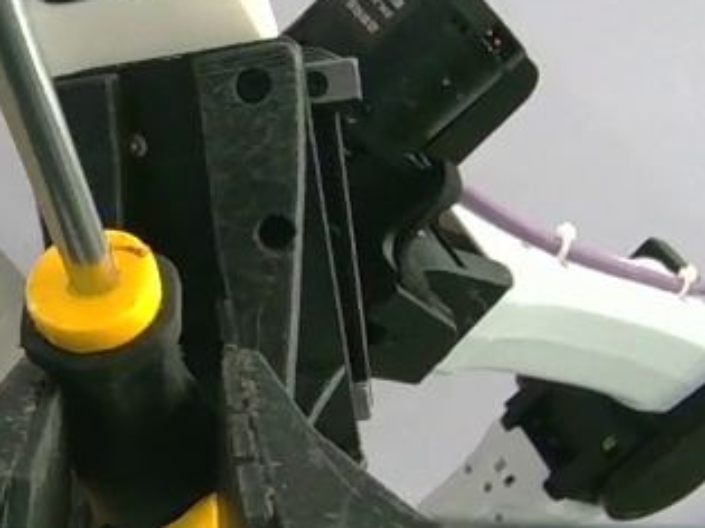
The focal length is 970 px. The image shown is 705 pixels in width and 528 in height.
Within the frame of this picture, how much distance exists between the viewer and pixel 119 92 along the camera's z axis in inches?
7.99

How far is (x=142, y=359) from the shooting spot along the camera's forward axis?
115 millimetres

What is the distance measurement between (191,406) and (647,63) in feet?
2.604

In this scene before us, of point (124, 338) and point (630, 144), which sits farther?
point (630, 144)

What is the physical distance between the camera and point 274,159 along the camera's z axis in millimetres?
200

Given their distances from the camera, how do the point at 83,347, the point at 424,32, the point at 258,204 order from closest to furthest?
1. the point at 83,347
2. the point at 258,204
3. the point at 424,32

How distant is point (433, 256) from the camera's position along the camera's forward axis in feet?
1.141

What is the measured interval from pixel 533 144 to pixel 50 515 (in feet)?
2.634

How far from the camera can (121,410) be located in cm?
11.9

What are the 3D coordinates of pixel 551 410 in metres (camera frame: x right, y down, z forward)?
(0.103, 0.079, 0.556)

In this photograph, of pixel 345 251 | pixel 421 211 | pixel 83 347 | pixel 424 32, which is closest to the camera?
pixel 83 347

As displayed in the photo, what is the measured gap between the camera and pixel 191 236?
0.200 meters

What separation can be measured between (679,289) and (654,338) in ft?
0.131

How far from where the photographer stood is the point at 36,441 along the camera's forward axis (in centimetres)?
9.9

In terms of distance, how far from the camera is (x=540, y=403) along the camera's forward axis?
0.563 m

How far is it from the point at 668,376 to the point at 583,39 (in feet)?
1.443

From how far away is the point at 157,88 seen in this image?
20.4 cm

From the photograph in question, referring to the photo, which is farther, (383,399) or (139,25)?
(383,399)

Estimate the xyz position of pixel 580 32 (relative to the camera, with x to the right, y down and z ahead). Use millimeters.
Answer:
(184, -194, 856)

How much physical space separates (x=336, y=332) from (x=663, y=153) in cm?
70.4

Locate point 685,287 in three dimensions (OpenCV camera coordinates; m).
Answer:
(0.154, 0.011, 0.502)

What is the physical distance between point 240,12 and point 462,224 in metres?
0.181

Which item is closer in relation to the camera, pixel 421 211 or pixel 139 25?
pixel 139 25
